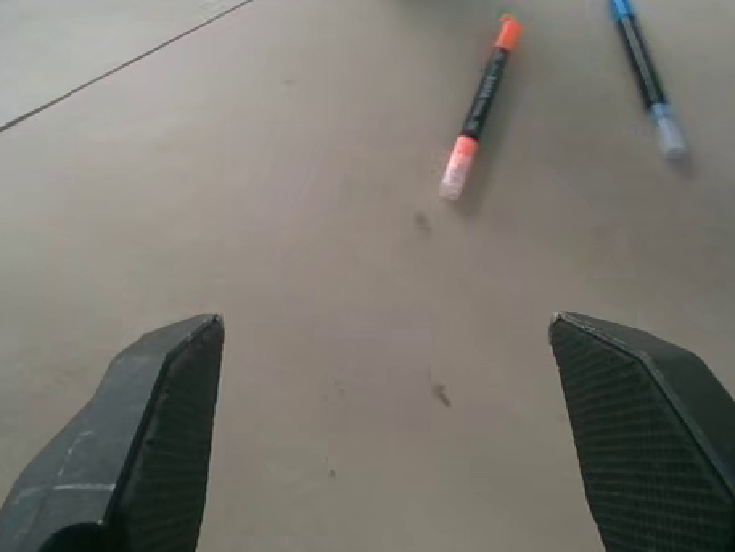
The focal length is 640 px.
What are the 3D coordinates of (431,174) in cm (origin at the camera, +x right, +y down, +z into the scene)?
(3.0, -4.7, 30.0)

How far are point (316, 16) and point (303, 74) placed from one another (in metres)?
0.052

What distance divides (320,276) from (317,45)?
15.1cm

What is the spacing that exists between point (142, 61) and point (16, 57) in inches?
2.19

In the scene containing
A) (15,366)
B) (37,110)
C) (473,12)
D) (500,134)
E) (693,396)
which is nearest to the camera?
(693,396)

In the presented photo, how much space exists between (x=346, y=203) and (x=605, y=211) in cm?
12.7

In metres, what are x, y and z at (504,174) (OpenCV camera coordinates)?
(0.065, -0.049, 0.311)

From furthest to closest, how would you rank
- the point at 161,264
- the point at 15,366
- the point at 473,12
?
the point at 473,12
the point at 161,264
the point at 15,366

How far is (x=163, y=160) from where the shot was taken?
10.55 inches

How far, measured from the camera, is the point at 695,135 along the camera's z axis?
0.361 metres

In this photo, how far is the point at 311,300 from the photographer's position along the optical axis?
0.794 feet

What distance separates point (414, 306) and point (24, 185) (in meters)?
0.161

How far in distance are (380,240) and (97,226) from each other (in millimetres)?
114

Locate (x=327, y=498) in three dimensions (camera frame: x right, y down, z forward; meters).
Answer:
(-0.013, 0.070, 0.195)

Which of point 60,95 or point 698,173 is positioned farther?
point 698,173

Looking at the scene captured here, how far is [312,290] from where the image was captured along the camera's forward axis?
0.245m

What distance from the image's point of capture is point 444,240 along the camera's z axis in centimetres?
27.7

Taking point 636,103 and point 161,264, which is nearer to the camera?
point 161,264

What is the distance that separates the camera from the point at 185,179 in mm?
264

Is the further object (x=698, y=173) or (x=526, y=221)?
(x=698, y=173)

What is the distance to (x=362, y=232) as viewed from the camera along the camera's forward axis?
0.269m

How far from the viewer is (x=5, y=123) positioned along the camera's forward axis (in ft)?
0.847

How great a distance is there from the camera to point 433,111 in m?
0.328
